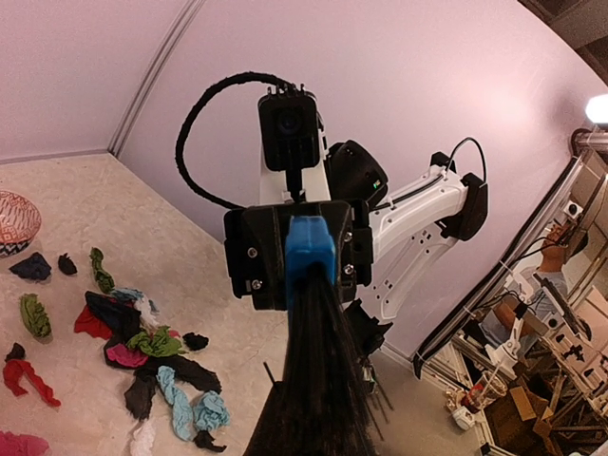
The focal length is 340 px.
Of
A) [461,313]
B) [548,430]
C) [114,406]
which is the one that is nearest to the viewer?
[114,406]

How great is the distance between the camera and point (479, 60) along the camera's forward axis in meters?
0.632

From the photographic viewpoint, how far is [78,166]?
0.639 metres

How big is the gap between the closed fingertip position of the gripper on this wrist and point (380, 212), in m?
0.304

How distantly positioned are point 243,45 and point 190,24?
177 mm

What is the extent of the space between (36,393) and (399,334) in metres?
0.793

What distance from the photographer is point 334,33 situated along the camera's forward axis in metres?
0.682

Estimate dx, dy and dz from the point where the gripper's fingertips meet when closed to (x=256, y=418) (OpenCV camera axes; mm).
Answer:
(-70, 215, 323)

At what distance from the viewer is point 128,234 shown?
579 mm

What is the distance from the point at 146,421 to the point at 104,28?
719 millimetres

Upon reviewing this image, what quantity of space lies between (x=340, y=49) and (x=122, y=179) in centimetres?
59.7

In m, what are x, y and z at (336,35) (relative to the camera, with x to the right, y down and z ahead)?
(0.072, -0.443, 0.683)

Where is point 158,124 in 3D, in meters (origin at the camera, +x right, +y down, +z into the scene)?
(-0.396, -0.279, 0.818)

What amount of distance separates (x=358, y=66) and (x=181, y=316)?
627mm

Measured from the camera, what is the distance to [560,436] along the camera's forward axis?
2.143m

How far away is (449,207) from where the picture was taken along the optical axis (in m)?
0.425

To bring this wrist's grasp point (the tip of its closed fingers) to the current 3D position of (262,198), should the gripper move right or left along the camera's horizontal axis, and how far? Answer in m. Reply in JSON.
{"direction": "left", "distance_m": 0.032}

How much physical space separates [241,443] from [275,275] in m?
0.303

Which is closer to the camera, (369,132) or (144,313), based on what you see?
(144,313)

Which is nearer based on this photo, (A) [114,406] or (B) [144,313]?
(A) [114,406]

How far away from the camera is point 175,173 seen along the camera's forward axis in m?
0.839

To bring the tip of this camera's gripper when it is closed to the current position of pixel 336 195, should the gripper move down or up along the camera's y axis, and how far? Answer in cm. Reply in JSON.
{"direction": "up", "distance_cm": 8.1}

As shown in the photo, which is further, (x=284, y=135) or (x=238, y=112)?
(x=238, y=112)

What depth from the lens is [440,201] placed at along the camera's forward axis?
0.407 m

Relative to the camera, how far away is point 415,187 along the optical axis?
407 mm

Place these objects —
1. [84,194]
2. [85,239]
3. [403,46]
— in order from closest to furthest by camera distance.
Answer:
[85,239] < [84,194] < [403,46]

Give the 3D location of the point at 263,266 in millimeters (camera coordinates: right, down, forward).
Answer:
(-26, 24, 209)
